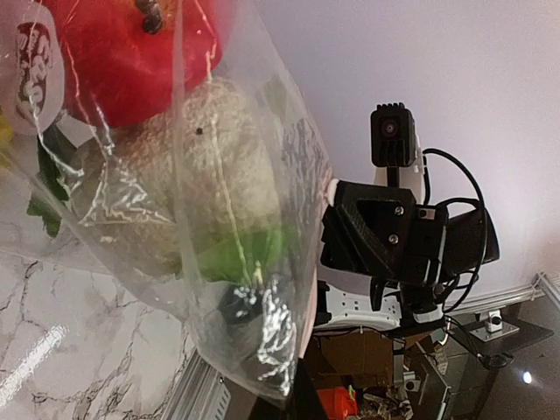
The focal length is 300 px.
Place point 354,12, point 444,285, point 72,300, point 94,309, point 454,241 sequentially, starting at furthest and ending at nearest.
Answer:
point 354,12
point 444,285
point 454,241
point 94,309
point 72,300

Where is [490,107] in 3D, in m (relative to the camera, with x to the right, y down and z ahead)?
(0.411, -0.218, 0.467)

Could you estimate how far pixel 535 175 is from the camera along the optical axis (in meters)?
0.495

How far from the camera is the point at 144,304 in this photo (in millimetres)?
272

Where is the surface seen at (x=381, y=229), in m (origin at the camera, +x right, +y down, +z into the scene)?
(0.067, 0.010, 0.198)

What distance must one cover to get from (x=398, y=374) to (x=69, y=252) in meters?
0.824

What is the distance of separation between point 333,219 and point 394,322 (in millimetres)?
399

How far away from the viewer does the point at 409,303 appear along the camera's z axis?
0.992ft

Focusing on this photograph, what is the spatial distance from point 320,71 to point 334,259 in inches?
16.72

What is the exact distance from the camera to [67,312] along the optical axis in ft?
0.586

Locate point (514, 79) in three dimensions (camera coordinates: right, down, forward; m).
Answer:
(0.464, -0.277, 0.431)

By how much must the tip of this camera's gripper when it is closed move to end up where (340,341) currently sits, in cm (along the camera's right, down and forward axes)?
(46.4, 99.9, 220.3)

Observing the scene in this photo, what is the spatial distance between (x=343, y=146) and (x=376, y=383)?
9.335ft

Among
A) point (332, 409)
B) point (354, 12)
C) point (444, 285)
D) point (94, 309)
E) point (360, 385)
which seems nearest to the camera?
point (94, 309)

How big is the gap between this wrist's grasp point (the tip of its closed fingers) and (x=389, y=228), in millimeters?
133

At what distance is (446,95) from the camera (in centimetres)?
47.9

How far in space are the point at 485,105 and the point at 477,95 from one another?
0.086ft

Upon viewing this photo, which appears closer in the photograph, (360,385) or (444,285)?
(444,285)

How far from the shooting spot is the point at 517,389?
2.391 meters

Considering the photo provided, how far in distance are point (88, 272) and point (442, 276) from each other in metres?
0.325

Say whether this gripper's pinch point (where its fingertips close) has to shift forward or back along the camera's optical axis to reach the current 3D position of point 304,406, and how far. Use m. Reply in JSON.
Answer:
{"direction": "back", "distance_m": 0.030}

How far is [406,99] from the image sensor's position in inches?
19.60

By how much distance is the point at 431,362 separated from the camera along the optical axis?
2.187 ft

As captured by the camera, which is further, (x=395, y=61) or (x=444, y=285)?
(x=395, y=61)

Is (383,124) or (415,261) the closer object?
(415,261)

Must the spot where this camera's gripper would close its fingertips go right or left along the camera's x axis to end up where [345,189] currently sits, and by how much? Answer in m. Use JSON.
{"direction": "right", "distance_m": 0.032}

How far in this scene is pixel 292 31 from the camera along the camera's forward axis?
0.478 meters
